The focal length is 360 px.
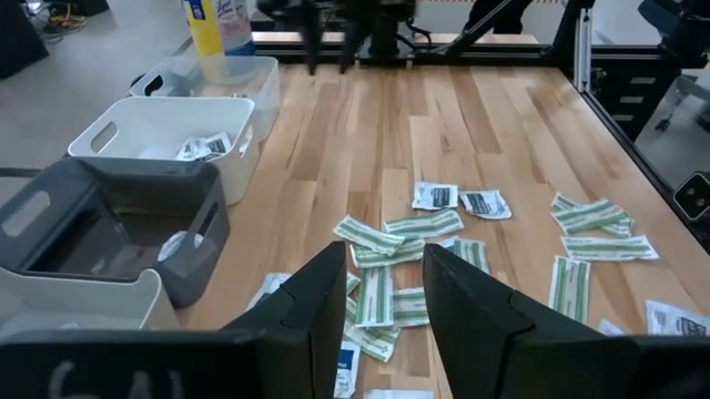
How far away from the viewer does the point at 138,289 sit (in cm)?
31.3

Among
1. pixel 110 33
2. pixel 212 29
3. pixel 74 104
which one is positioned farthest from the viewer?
pixel 110 33

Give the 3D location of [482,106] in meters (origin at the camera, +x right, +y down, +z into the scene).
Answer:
(0.217, -0.167, 0.624)

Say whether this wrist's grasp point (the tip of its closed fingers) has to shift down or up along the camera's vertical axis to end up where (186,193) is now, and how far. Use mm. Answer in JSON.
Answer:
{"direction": "up", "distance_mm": 30}

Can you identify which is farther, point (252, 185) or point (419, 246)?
point (252, 185)

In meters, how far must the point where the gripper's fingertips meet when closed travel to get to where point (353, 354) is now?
0.235

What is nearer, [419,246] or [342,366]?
[342,366]

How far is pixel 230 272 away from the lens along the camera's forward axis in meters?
0.381

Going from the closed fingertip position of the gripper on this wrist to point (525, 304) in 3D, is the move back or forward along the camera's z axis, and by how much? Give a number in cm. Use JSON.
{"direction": "back", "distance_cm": 4.0}

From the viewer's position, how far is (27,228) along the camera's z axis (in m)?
0.360

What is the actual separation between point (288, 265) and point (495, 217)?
249 millimetres

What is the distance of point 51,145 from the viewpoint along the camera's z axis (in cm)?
208.6

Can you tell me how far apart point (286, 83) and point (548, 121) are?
47.6 centimetres

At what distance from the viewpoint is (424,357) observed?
1.026 ft

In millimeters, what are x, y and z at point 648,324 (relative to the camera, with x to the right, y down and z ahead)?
(271, 113, 330)

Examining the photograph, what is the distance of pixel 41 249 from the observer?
1.230 feet

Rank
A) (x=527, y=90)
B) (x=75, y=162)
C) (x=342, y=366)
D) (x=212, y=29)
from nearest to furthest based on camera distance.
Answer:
1. (x=342, y=366)
2. (x=75, y=162)
3. (x=212, y=29)
4. (x=527, y=90)

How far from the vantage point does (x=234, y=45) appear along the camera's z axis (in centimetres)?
64.8

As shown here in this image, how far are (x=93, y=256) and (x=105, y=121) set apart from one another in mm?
182

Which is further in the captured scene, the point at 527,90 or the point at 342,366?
the point at 527,90

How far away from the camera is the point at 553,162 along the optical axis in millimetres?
508

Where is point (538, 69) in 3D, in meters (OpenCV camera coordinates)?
(0.373, -0.274, 0.733)

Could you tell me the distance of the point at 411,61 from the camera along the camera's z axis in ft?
2.423

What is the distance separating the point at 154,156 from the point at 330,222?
0.298 meters

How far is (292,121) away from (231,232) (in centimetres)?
24.9

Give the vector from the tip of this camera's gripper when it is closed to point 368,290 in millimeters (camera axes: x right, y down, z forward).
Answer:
(1, 69, 246)

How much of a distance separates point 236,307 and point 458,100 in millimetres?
506
